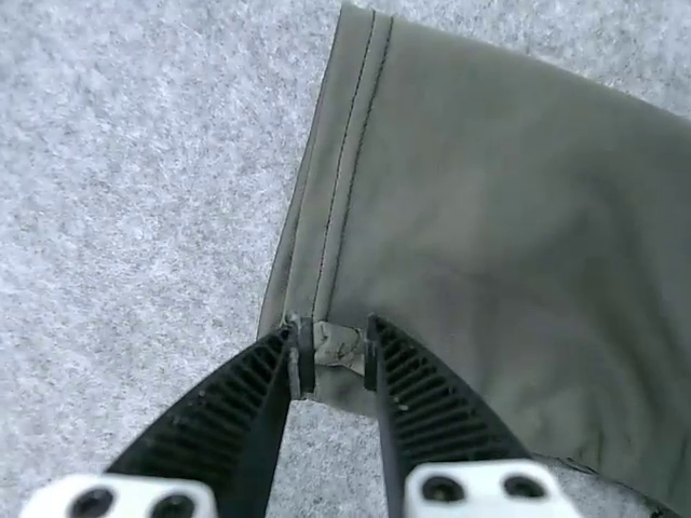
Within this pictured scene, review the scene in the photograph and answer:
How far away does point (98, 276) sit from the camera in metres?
0.199

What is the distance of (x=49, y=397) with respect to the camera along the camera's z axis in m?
0.210

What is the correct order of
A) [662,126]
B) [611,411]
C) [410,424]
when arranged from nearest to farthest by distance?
1. [410,424]
2. [662,126]
3. [611,411]

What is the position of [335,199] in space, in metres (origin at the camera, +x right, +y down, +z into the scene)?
(0.000, -0.021, 0.187)

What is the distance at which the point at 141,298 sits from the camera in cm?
20.1

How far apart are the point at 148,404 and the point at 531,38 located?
0.696 feet

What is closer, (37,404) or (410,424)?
(410,424)

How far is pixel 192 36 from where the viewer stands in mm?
179

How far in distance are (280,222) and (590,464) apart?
0.164 meters

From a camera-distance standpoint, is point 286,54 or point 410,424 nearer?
point 410,424

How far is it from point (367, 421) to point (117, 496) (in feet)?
0.508

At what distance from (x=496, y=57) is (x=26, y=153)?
180 millimetres

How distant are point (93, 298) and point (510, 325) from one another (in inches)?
6.69

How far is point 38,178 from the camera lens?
0.623 ft

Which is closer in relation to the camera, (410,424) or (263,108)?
(410,424)

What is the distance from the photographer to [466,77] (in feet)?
0.592

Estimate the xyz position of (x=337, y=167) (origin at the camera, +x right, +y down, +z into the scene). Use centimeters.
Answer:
(0.1, -3.2, 18.5)

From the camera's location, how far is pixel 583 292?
7.72 inches

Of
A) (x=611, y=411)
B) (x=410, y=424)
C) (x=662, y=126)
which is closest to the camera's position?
(x=410, y=424)

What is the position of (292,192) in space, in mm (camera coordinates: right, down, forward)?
(-17, -24, 193)

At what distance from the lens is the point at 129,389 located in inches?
8.25

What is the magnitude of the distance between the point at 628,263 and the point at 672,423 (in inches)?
2.77

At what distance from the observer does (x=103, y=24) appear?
0.178 meters
